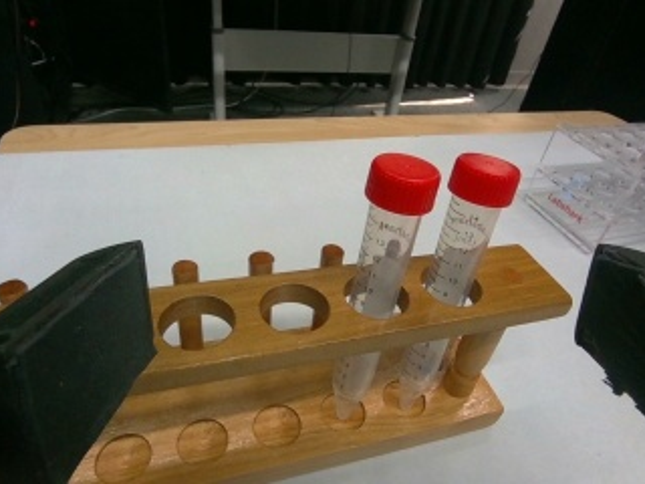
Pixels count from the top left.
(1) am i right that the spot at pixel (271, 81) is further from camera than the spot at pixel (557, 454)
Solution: Yes.
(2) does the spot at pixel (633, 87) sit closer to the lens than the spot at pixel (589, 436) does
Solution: No.
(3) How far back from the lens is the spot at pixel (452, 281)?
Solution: Estimated at 6.1 inches.
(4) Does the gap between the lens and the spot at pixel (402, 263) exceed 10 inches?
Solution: No.
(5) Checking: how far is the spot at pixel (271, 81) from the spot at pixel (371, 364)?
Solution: The distance is about 86.9 inches.
